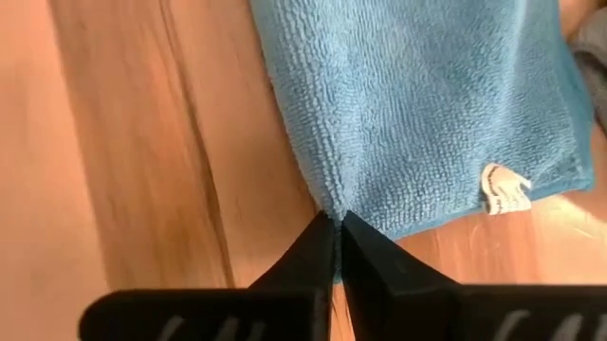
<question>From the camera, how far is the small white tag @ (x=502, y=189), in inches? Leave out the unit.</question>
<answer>5.2</answer>
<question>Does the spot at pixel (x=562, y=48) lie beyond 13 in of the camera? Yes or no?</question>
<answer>No</answer>
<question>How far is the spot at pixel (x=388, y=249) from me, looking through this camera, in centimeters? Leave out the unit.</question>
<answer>7.5</answer>
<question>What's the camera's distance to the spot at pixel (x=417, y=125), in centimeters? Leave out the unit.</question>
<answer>12.6</answer>
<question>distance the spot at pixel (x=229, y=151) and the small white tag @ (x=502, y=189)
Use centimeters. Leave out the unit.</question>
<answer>11.6</answer>
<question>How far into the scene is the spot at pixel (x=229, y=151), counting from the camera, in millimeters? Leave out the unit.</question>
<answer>122</answer>
